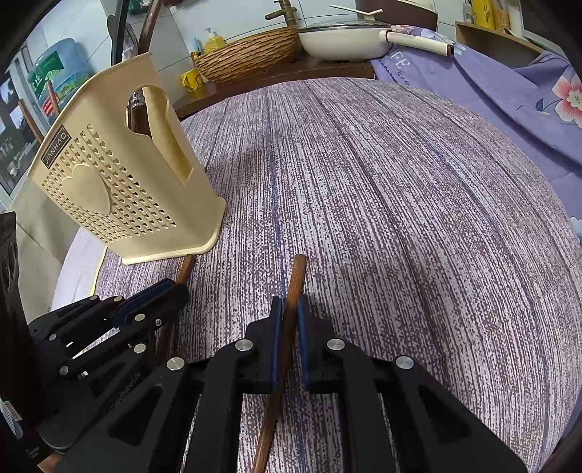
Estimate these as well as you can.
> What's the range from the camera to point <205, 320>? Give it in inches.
Approximately 5.5 inches
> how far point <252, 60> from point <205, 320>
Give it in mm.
Approximately 696 millimetres
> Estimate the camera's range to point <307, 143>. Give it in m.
Approximately 0.227 metres
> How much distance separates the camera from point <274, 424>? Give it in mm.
Approximately 93 millimetres
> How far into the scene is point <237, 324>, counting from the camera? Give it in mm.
Approximately 133 millimetres
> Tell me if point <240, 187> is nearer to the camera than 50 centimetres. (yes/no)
Yes
